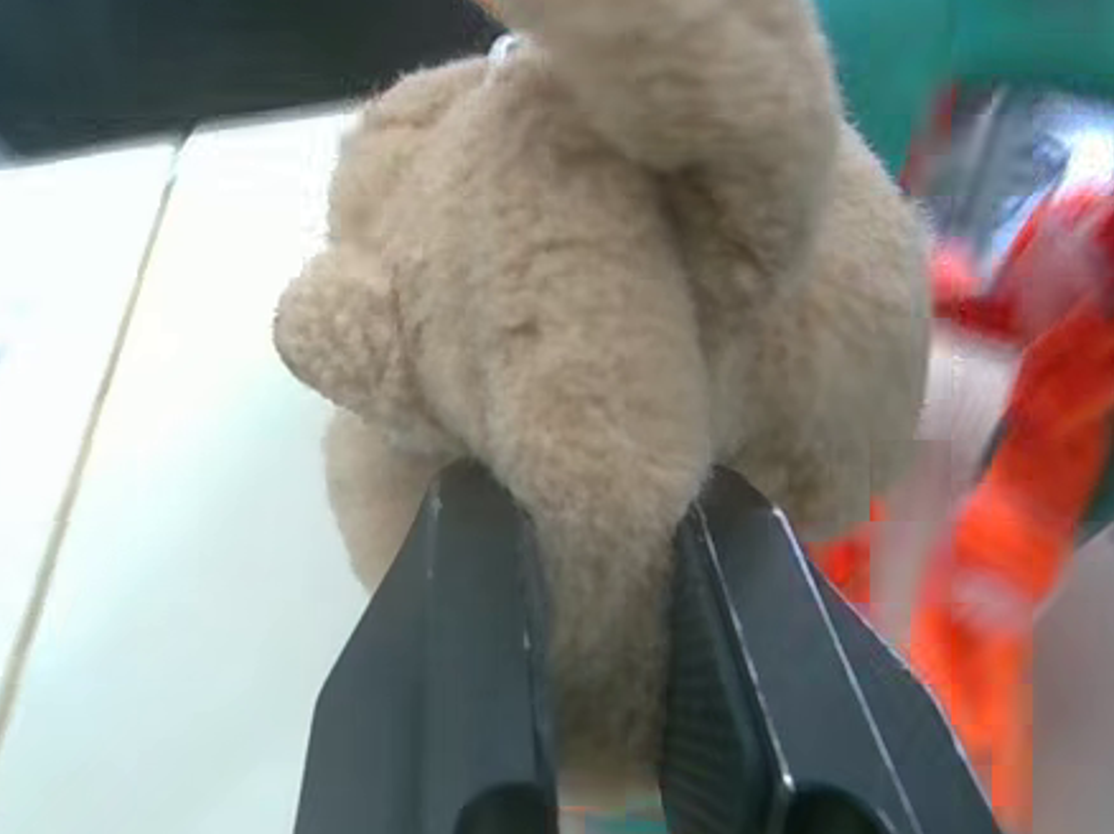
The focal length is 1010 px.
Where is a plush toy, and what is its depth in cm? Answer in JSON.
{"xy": [616, 298], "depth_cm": 7.6}
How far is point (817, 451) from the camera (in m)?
0.097
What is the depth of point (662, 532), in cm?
7.5
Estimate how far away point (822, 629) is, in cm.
6.5
